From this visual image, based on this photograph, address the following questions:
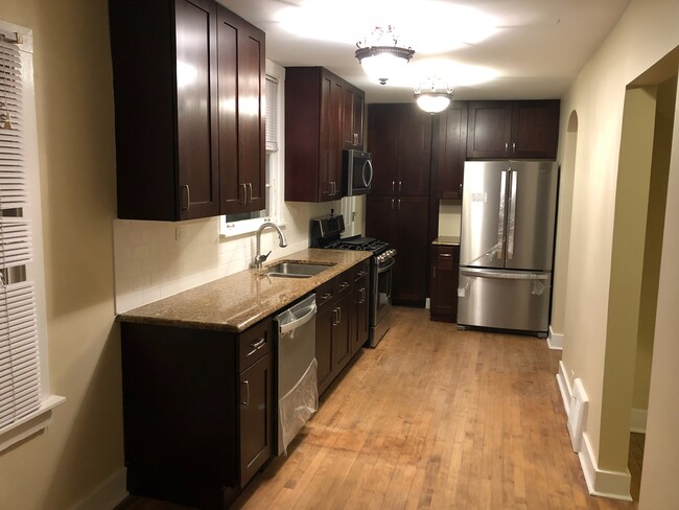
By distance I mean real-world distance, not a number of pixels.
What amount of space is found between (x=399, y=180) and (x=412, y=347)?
2.21 meters

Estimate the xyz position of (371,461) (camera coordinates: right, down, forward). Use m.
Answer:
(0.18, 1.16, 3.18)

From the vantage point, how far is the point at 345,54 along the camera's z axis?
158 inches

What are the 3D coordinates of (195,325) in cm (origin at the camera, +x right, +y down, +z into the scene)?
(-65, 32, 257)

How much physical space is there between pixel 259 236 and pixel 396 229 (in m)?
3.05

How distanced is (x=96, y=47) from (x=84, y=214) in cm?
73

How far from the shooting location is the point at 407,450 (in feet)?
10.9

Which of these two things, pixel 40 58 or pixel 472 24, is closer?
pixel 40 58

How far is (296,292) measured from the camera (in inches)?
128

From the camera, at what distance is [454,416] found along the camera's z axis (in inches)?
150

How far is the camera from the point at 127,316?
2656 mm

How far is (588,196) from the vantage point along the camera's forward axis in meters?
3.61

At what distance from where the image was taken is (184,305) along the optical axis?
2885mm

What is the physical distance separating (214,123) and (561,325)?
3999mm

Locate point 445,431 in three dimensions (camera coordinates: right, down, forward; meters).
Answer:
(0.67, 1.12, 3.60)

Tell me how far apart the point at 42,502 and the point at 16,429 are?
15.1 inches

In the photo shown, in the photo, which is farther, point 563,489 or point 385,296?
point 385,296

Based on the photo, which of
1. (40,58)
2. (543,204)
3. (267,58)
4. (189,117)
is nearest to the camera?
(40,58)

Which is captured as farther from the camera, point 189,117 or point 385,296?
point 385,296

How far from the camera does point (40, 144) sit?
2.19 metres

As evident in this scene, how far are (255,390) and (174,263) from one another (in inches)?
35.0

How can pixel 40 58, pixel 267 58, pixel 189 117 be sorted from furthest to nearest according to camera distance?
1. pixel 267 58
2. pixel 189 117
3. pixel 40 58

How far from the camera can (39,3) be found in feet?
7.04
